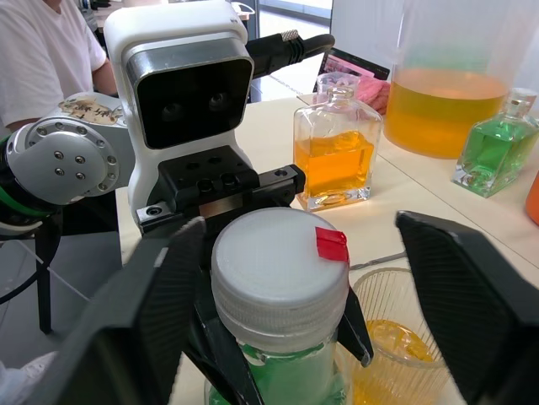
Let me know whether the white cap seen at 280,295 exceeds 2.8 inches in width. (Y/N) N
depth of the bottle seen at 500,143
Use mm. 405 millimeters
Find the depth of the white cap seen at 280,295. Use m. 0.088 meters
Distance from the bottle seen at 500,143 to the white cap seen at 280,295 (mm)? 437 millimeters
